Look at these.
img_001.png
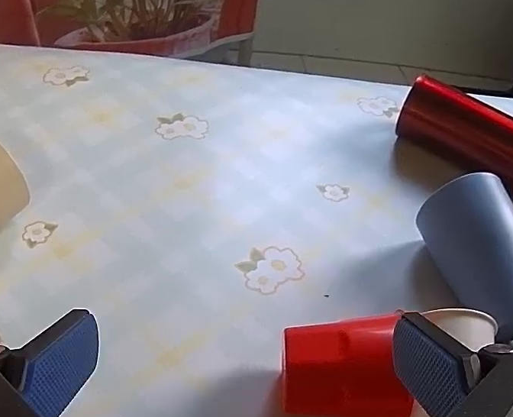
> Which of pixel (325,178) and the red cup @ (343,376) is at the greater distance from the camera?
pixel (325,178)
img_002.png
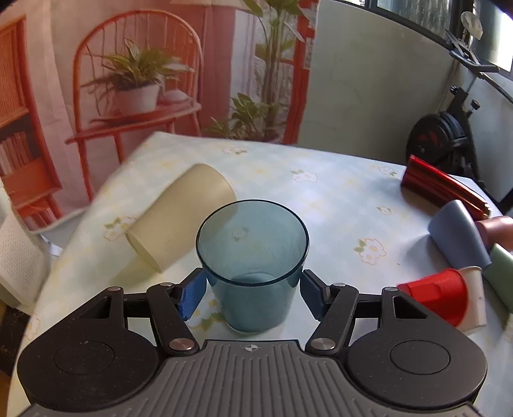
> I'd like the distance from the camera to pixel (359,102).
117 cm
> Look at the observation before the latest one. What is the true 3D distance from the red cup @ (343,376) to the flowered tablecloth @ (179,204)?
19 cm
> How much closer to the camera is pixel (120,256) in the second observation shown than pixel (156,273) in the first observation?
14 cm
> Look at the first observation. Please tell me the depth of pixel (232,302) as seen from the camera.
35 cm
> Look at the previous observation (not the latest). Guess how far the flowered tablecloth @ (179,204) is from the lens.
41 cm
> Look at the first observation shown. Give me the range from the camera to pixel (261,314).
35 cm
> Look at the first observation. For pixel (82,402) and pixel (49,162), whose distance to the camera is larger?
pixel (49,162)
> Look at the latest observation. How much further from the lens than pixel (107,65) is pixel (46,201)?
9 cm
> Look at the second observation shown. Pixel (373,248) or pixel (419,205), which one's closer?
pixel (373,248)
